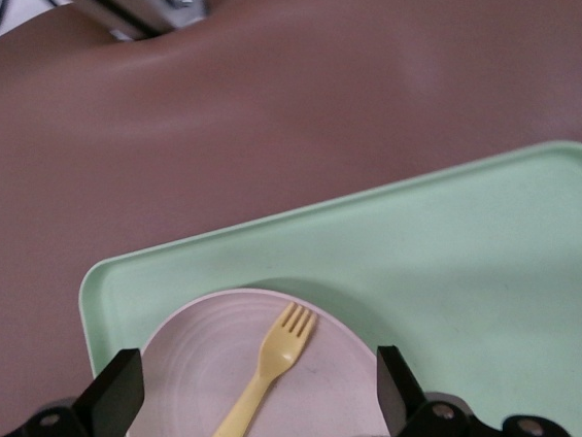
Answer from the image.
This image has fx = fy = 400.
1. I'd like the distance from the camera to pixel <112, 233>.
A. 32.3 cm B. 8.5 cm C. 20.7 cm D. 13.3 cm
A. 32.3 cm
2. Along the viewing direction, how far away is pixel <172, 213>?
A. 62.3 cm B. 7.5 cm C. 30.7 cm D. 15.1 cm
C. 30.7 cm
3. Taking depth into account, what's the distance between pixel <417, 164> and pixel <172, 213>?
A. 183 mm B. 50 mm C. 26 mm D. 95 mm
A. 183 mm
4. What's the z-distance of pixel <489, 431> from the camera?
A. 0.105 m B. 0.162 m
A. 0.105 m
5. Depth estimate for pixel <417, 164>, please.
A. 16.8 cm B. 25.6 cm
B. 25.6 cm
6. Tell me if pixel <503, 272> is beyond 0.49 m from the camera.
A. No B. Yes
A. No
